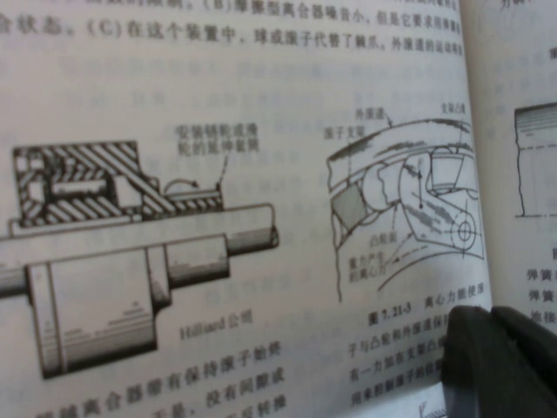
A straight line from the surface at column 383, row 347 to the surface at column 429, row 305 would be 19 mm long.
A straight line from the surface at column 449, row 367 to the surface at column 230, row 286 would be 47 mm long.
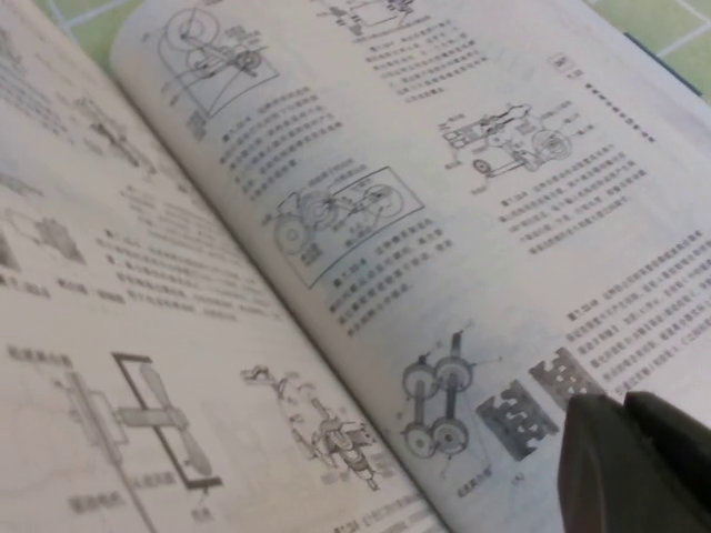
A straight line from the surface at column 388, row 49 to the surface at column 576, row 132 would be 98 mm long.
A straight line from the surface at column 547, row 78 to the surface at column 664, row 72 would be 64 mm long.
